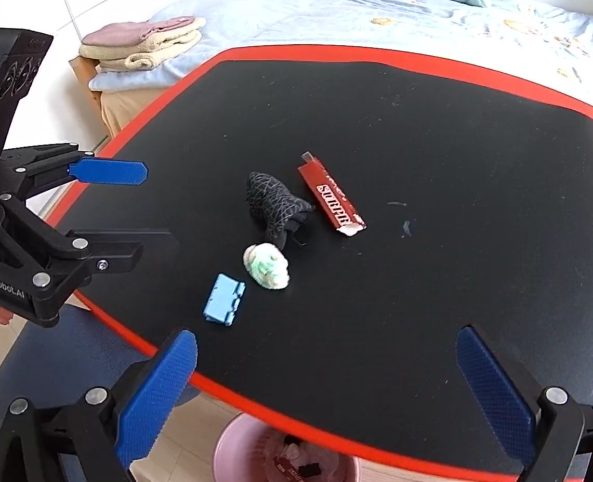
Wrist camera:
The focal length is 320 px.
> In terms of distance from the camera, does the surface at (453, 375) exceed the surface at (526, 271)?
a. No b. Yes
a.
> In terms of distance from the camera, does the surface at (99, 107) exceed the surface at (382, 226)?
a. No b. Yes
b.
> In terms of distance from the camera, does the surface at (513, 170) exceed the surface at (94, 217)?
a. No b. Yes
a.
